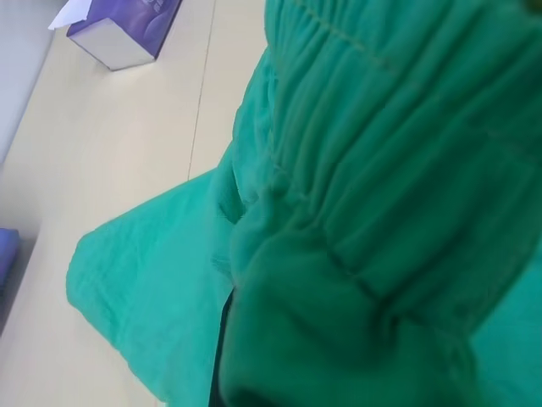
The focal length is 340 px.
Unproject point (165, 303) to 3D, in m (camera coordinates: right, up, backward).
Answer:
(-0.048, -0.046, -0.154)

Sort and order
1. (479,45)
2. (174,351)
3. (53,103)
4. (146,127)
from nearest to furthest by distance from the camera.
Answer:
(479,45)
(174,351)
(146,127)
(53,103)

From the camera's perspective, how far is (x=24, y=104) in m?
0.547

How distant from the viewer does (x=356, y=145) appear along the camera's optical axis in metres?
0.061

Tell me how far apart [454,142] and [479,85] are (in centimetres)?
1.3

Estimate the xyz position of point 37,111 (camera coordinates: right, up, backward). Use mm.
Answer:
(-365, 148, -520)

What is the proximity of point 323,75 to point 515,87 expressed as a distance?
0.036 metres

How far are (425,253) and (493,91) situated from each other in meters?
0.035

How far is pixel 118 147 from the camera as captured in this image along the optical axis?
342mm

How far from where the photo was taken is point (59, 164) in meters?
0.411

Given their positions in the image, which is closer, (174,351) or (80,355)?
(174,351)

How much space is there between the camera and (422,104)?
64mm

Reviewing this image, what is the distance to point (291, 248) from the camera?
0.200 ft

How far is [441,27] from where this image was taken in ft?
0.218

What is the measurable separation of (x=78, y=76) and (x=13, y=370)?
391mm

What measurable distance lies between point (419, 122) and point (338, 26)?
0.089 ft

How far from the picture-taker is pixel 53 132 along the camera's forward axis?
45.7 cm

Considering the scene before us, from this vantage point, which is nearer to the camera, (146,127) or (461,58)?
(461,58)

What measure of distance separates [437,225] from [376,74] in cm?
3.2

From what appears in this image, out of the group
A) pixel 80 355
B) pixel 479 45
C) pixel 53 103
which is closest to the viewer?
pixel 479 45

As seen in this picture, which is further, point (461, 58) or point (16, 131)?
point (16, 131)

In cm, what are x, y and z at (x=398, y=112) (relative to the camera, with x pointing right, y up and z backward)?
(2.5, 1.8, -6.3)

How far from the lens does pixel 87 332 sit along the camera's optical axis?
0.817 ft
